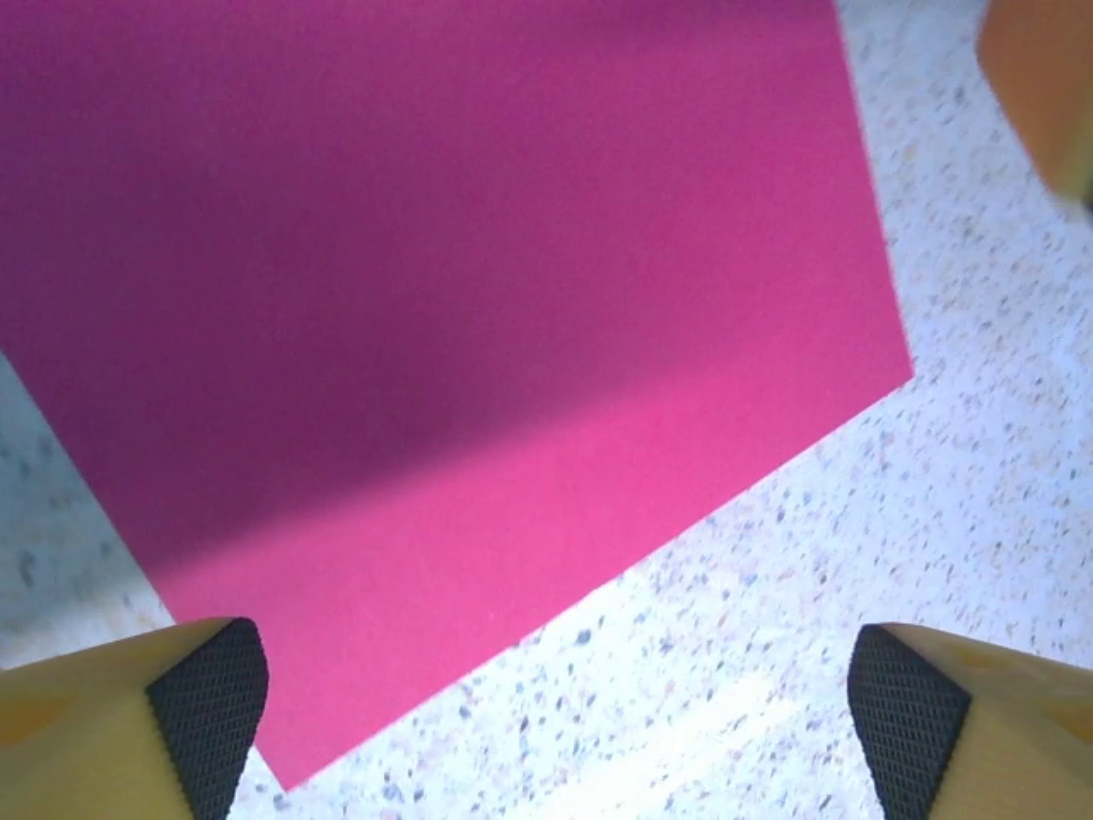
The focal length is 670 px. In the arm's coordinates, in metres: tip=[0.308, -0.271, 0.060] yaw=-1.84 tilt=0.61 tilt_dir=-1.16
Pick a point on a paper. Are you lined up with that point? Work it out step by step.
Paper: at (446, 308)
Going straight down, the gripper lands at: (446, 557)
Offset right in the picture ≈ 0.001 m
Offset up in the picture ≈ 0.050 m
Picture right, in the arm's axes = (cos(yaw), sin(yaw)) = (cos(-1.84), sin(-1.84)) = (-0.266, -0.964)
Picture up, in the arm's axes = (-sin(yaw), cos(yaw)) = (0.964, -0.266)
Move = offset right × picture right + offset up × picture up = 0.001 × (-0.266, -0.964) + 0.050 × (0.964, -0.266) = (0.048, -0.014) m
Target = tip + move = (0.308, -0.271) + (0.048, -0.014) = (0.356, -0.285) m
Length of the move = √(0.048² + (-0.014)²) = 0.050 m
Lined up (within 0.02 m)? 0.050 ≥ 0.02, so no
